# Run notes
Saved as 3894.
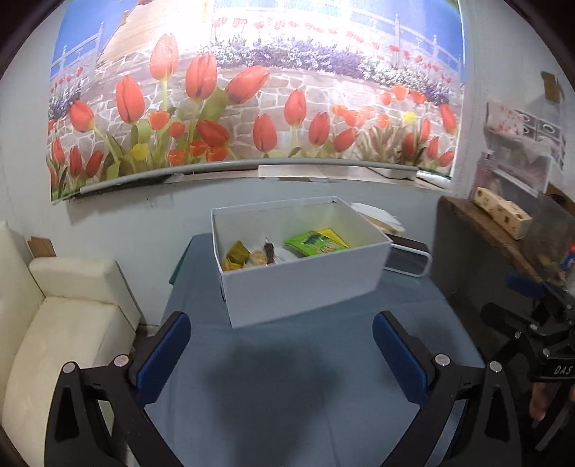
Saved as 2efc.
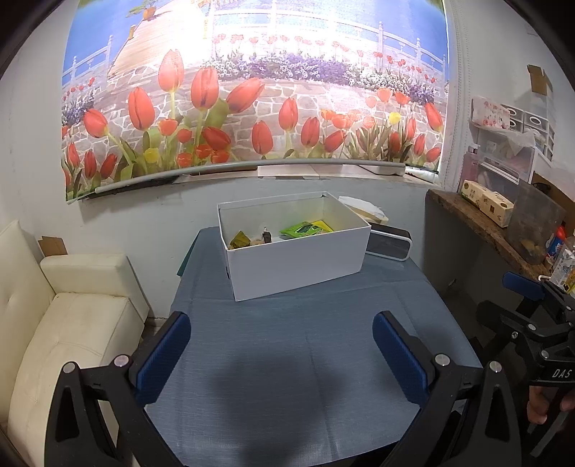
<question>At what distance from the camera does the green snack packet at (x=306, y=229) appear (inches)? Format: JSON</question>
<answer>{"estimate_in": 21.5}</answer>
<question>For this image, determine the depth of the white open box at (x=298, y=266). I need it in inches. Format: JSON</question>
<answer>{"estimate_in": 15.9}</answer>
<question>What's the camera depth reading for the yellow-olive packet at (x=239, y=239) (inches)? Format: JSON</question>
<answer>{"estimate_in": 20.4}</answer>
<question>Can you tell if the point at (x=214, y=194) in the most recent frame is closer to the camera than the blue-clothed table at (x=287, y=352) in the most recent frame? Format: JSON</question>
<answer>{"estimate": false}</answer>
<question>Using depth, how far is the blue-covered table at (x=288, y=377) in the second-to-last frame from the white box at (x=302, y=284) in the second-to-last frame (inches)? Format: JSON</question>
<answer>{"estimate_in": 5.5}</answer>
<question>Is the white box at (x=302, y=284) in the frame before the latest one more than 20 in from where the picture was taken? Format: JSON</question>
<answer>{"estimate": false}</answer>
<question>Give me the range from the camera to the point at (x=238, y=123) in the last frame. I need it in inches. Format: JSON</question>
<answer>{"estimate_in": 21.0}</answer>
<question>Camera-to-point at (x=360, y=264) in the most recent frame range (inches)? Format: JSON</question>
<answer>{"estimate_in": 18.5}</answer>
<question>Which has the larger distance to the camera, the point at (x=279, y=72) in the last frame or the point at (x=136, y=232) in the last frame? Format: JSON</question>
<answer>{"estimate": "point at (x=136, y=232) in the last frame"}</answer>
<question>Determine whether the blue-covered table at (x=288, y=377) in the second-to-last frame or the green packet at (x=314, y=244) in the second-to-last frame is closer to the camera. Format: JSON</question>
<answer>{"estimate": "blue-covered table"}</answer>
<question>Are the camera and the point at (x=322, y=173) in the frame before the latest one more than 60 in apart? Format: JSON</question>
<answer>{"estimate": false}</answer>
